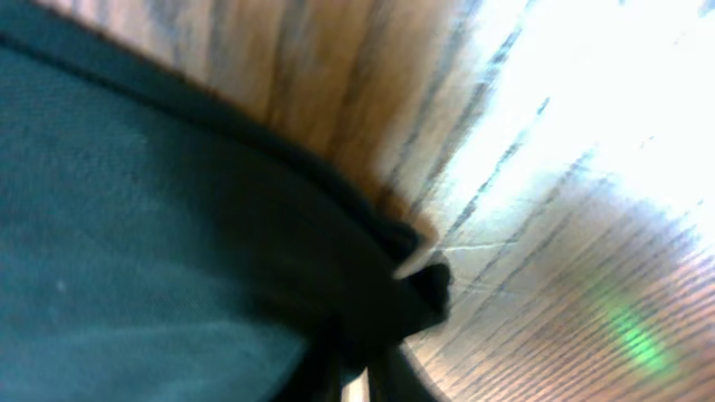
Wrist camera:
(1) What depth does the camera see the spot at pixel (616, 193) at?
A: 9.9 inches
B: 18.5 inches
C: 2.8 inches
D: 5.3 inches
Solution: C: 2.8 inches
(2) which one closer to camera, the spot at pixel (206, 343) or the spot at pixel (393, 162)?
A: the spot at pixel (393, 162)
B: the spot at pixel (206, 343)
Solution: A: the spot at pixel (393, 162)
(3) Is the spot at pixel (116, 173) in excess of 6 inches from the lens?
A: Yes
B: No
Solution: B: No
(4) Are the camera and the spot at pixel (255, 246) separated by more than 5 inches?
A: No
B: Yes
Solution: A: No
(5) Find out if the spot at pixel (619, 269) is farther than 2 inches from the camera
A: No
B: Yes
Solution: B: Yes
